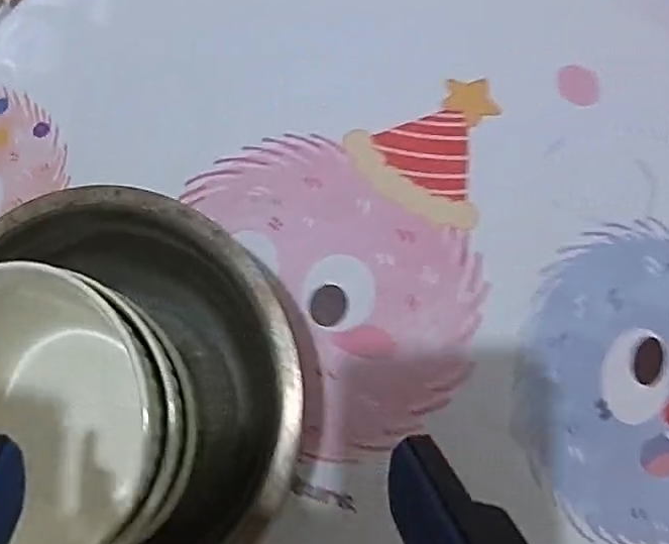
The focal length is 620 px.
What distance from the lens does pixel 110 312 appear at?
7.61 inches

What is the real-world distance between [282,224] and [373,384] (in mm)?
88

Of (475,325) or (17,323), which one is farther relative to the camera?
(475,325)

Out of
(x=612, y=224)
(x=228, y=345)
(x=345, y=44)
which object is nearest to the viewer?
(x=228, y=345)

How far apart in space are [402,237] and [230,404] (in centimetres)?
11.1

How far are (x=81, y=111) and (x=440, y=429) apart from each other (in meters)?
0.255

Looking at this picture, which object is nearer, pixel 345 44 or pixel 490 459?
pixel 490 459

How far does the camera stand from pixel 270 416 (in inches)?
9.26

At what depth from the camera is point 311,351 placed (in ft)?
0.943

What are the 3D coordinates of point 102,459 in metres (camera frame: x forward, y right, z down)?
(0.232, -0.093, 0.077)

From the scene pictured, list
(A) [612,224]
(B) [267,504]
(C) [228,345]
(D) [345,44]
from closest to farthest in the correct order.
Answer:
(B) [267,504] → (C) [228,345] → (A) [612,224] → (D) [345,44]

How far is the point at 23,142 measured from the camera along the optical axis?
32.2cm

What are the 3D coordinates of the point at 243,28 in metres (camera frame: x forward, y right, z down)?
(0.326, -0.046, -0.136)

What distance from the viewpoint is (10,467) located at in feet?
0.330

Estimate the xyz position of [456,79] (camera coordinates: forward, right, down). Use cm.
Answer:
(31.1, 6.7, -9.9)

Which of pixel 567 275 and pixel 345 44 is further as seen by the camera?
pixel 345 44

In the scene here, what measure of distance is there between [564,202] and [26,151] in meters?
0.293

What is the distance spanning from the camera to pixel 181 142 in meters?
0.314

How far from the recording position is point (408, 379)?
0.925 ft

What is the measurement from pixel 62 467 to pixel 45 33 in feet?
0.866

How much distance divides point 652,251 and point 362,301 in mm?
152

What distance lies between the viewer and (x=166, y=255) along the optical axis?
25.9 centimetres

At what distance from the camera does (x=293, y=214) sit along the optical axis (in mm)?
301
